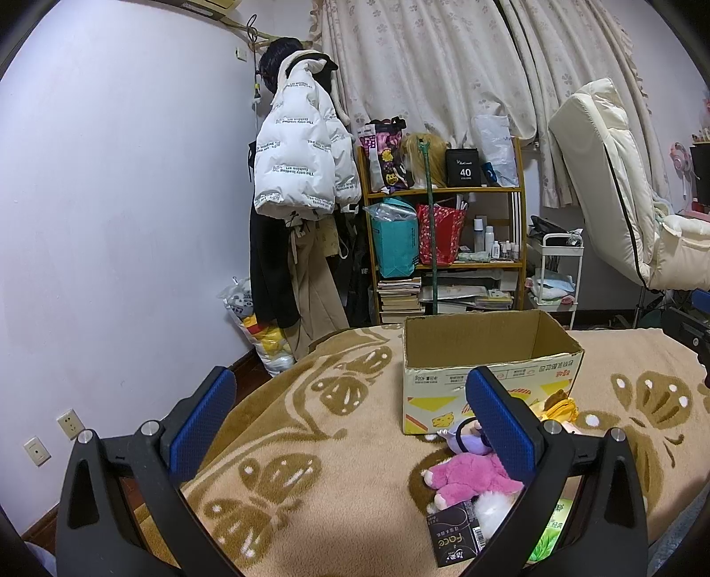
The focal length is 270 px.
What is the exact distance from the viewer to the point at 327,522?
21.4 cm

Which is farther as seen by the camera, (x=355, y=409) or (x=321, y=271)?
(x=321, y=271)

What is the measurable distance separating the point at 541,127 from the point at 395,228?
0.920 metres

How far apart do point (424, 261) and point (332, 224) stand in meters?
0.434

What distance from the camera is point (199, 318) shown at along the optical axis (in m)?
1.026

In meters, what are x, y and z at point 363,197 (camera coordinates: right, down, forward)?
(0.053, -0.388, 1.113)

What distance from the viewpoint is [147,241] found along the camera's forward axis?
79.2 cm

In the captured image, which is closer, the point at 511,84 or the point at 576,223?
the point at 511,84

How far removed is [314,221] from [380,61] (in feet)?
3.073

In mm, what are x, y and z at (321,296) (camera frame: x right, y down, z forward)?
(-132, 31, 1202)

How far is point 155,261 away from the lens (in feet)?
2.720

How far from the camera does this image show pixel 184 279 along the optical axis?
3.126ft

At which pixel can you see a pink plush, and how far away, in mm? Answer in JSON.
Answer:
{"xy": [471, 475], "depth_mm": 212}

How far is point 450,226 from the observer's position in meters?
1.061

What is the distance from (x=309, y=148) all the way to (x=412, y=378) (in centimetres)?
81.6

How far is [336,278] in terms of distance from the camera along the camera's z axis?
50.49 inches

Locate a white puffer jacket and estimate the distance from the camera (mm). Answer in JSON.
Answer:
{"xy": [302, 156], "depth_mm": 813}

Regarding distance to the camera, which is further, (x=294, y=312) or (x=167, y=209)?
(x=294, y=312)

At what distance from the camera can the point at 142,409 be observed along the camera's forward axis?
2.423 feet
